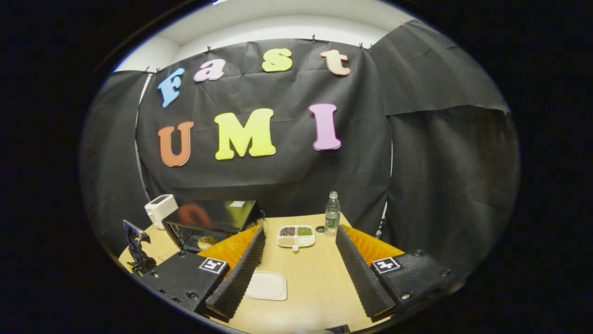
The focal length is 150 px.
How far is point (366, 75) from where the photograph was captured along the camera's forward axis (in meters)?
0.74

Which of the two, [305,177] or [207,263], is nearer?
[207,263]

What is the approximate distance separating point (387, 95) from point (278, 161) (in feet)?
2.79

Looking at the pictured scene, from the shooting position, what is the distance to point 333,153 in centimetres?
83.3

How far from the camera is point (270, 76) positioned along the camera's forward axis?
0.72 m

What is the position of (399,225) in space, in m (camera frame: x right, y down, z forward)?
(0.670, 0.414, 0.744)

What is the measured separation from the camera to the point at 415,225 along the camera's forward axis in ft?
1.97

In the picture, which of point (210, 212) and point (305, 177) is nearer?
point (210, 212)

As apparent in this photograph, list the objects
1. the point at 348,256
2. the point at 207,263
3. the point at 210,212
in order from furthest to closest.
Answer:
the point at 210,212 → the point at 348,256 → the point at 207,263

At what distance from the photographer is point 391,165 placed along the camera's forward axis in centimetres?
83.4

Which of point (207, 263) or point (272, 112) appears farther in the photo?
point (272, 112)

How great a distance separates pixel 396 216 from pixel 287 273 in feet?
2.62

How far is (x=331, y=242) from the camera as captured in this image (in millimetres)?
527

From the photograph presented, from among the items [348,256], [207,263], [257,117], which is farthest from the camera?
[257,117]

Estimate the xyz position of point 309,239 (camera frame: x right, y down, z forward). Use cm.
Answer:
(4.6, 32.0, 54.1)

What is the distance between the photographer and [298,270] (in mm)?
390

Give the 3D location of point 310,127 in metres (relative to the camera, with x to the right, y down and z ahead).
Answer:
(0.069, -0.268, 0.800)

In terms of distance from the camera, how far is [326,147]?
32.13 inches

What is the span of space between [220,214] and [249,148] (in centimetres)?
47.2

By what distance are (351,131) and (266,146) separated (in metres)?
0.51

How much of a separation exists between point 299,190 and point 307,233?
319mm

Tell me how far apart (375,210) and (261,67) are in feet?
4.41

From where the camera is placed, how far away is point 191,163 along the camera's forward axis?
73.1 cm
